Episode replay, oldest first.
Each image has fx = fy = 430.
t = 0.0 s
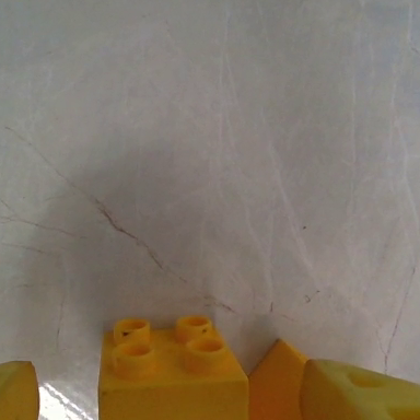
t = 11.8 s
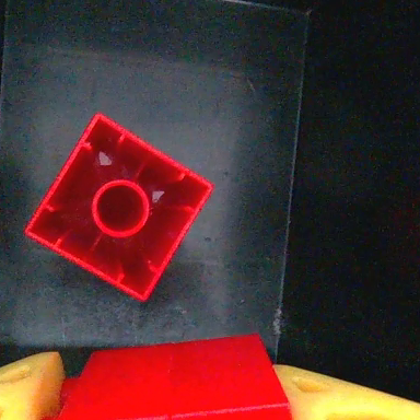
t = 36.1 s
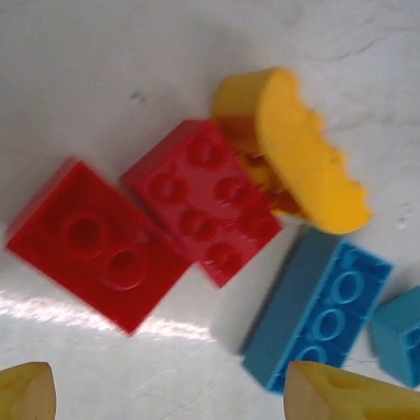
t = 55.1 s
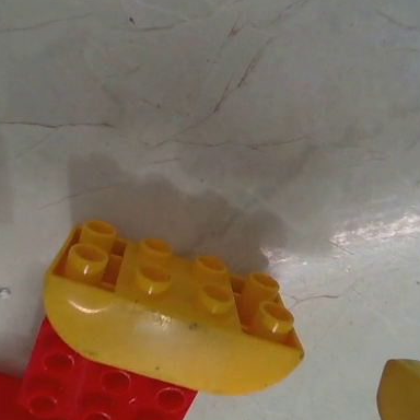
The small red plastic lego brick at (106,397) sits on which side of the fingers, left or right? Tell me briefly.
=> Should be left.
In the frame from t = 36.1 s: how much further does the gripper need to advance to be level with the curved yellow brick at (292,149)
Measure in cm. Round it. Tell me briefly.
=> 6 cm forward.
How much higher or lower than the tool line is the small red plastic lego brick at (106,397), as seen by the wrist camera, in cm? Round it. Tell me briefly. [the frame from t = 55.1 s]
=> 3 cm down in the tool frame.
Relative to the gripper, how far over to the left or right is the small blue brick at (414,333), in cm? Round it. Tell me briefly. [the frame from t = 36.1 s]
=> I'd say 11 cm right.
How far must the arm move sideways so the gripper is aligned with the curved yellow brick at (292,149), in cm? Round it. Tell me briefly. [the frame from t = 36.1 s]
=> 4 cm right, approximately.
